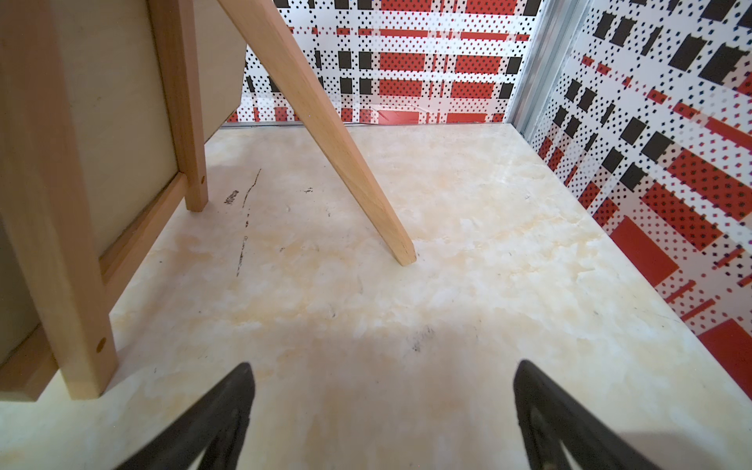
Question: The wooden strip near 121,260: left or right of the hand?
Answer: left

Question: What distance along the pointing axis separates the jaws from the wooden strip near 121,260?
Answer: about 69 mm

